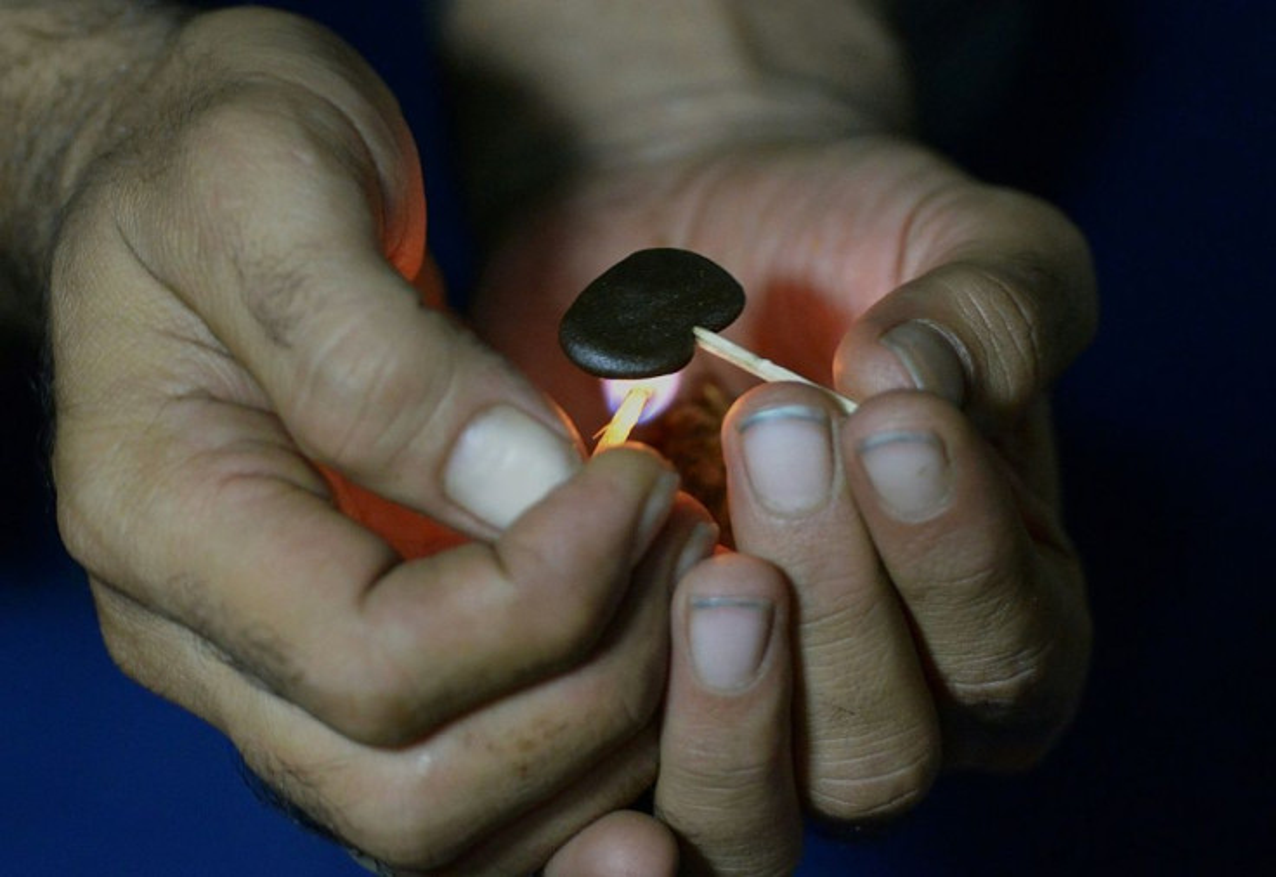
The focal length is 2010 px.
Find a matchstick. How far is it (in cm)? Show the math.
Pixel: (760, 364)
Edges: (692, 330), (855, 408)
Size in the image = sqrt((855 - 692)**2 + (408 - 330)**2) = 181 px
Physical size ~ 2.5 cm
Depth = focal length * physical size / size in the image = 2010 * 2.5 / 181 = 27.8 cm
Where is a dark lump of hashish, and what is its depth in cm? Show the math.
Pixel: (649, 314)
Edges: (564, 350), (734, 278)
Size in the image = sqrt((734 - 564)**2 + (350 - 278)**2) = 185 px
Physical size ~ 2.6 cm
Depth = focal length * physical size / size in the image = 2010 * 2.6 / 185 = 28.2 cm
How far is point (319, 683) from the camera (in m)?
0.260
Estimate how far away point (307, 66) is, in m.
0.286
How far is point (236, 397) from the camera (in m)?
0.283
